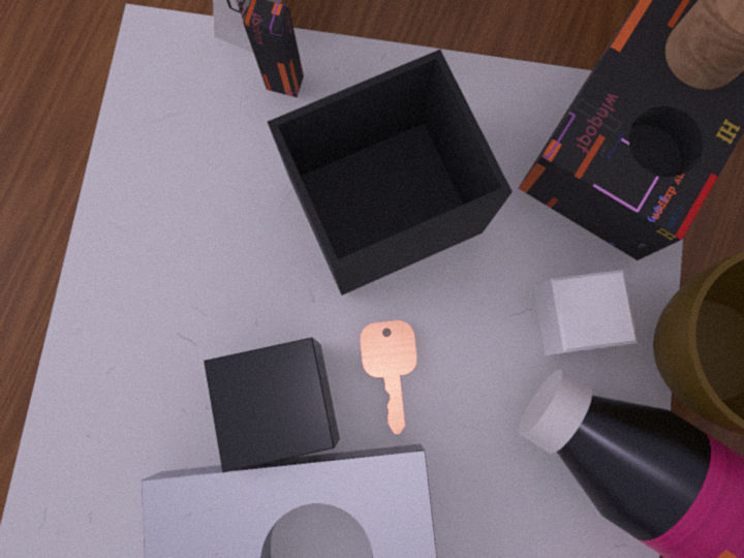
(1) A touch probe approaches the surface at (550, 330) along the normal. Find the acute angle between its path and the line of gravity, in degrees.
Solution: 90 degrees
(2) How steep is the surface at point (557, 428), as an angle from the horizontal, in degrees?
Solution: 26 degrees
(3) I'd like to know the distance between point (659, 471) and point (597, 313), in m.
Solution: 0.062 meters
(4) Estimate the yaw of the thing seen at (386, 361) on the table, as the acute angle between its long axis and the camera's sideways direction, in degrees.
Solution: 84 degrees
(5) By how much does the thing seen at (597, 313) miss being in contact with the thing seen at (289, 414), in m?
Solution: 0.094 meters
